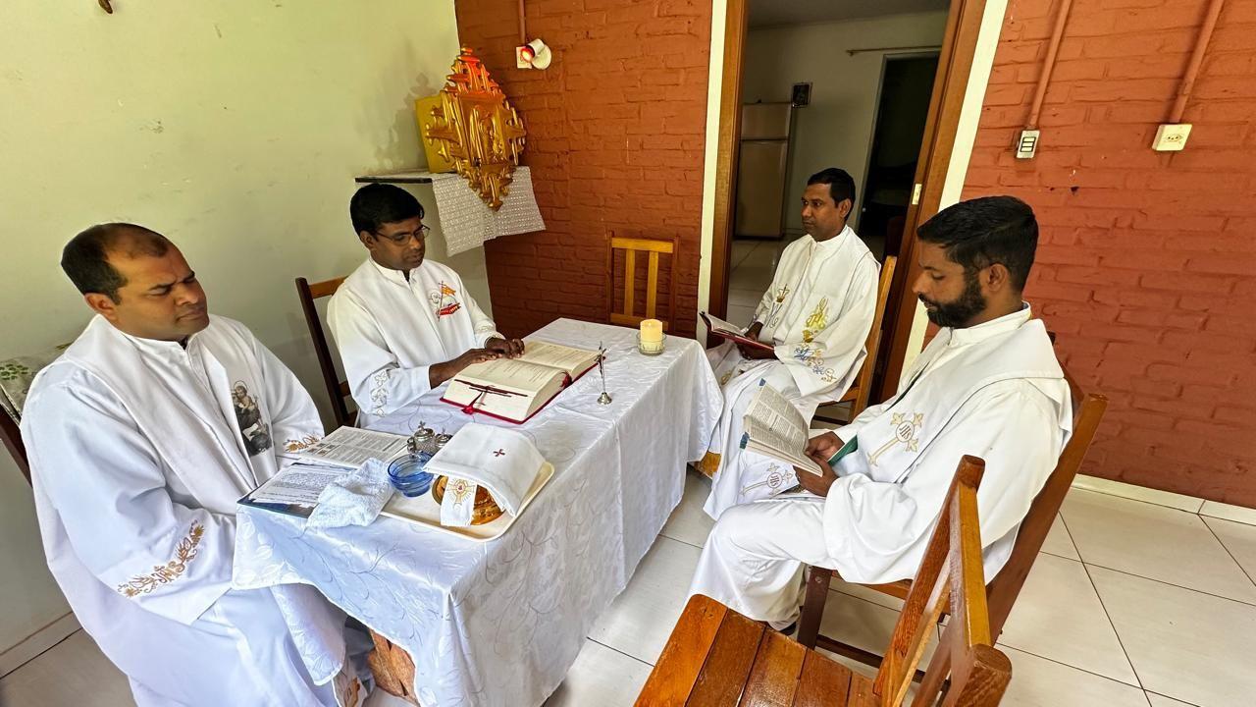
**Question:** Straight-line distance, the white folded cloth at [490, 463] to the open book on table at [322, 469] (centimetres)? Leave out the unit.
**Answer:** 35.8

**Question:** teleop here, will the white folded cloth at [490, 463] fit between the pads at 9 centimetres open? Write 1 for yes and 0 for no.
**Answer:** 0

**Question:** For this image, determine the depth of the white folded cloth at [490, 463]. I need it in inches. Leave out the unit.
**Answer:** 39.3

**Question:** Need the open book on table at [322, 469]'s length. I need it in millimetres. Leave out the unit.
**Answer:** 320

